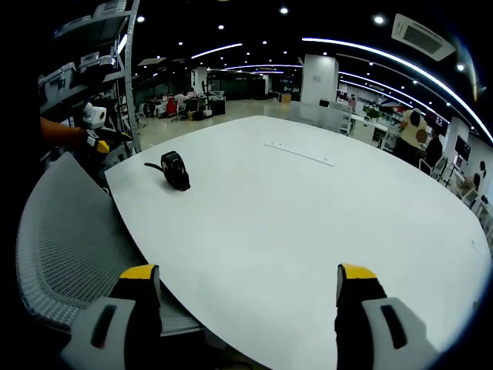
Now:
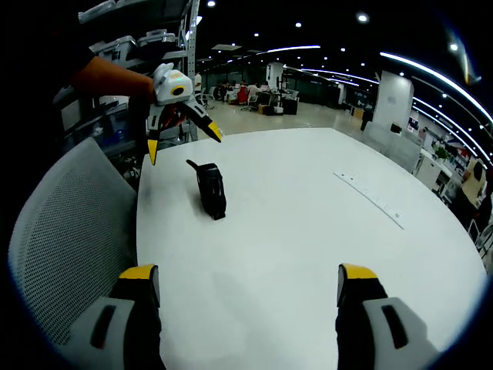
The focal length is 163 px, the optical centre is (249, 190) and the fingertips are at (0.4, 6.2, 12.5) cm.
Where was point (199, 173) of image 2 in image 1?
[163, 160]
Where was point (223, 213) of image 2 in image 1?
[189, 185]
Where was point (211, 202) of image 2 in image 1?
[177, 178]
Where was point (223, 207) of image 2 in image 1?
[187, 180]
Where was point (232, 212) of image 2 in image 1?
[194, 184]
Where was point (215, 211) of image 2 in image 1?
[181, 185]
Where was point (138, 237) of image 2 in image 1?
[125, 221]
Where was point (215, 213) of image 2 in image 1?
[182, 187]
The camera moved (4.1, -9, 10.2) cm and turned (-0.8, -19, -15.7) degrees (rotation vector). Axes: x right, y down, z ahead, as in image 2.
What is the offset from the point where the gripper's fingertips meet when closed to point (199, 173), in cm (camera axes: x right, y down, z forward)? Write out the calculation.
In image 1: (163, 160)
Lens distortion: too large to triangulate
Depth ~ 31.8 cm
Right of the camera ~ -10.2 cm
Down from the camera ~ -3.6 cm
From the fingertips = (right, down, depth) - fingertips = (-10.2, -3.6, 31.8) - (0.4, 6.2, 12.5) = (-10.6, -9.8, 19.3) cm
Between the fingers? no
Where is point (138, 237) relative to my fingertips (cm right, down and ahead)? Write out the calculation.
In image 1: (125, 221)
Lens distortion: too large to triangulate
Depth ~ 26.3 cm
Right of the camera ~ -22.4 cm
Down from the camera ~ 9.3 cm
From the fingertips = (right, down, depth) - fingertips = (-22.4, 9.3, 26.3) - (0.4, 6.2, 12.5) = (-22.8, 3.1, 13.8) cm
Between the fingers? no
